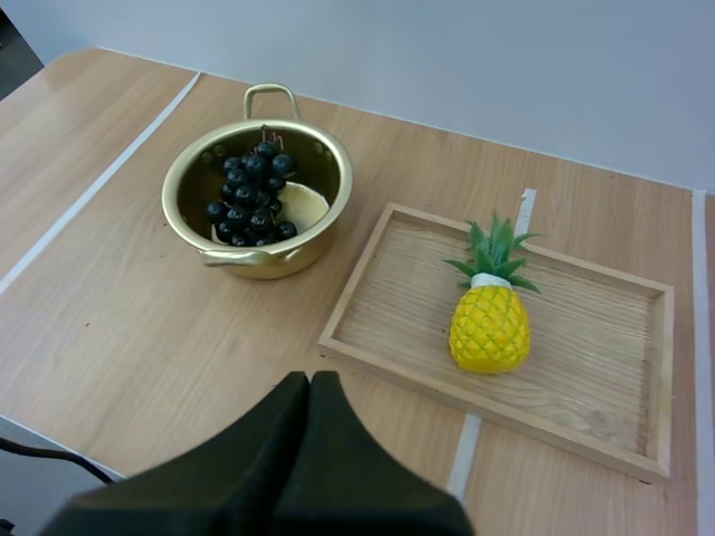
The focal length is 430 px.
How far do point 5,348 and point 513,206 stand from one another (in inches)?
19.25

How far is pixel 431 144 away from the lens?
1.620 ft

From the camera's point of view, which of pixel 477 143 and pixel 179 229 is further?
pixel 477 143

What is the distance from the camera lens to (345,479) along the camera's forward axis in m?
0.061

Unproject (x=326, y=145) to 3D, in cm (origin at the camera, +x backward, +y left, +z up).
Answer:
(-39.8, 3.1, 11.7)

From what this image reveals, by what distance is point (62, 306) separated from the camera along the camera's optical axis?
39.2 centimetres

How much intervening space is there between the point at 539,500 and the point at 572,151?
1.155 ft

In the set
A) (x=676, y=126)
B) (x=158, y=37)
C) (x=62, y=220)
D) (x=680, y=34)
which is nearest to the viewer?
(x=680, y=34)

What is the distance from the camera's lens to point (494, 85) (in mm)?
440

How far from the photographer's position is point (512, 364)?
0.303m

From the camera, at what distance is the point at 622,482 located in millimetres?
305

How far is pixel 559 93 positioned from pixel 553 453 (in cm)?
33.1

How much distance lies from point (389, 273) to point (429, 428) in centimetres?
13.7

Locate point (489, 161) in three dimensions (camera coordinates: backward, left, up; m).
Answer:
(-0.477, -0.143, 0.123)

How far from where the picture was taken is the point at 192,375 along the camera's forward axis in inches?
13.96

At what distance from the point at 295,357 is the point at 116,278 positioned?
194 mm

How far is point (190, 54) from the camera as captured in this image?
55.9 cm

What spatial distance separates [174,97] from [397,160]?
30.3 centimetres

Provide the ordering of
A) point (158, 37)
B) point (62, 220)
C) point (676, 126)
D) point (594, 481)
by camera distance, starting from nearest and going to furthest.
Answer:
point (594, 481), point (676, 126), point (62, 220), point (158, 37)

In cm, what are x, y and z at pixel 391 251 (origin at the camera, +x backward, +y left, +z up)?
(-40.6, -2.9, 1.9)

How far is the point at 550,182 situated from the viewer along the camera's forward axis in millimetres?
459

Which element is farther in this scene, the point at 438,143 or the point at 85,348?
the point at 438,143

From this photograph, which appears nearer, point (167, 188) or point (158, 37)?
point (167, 188)
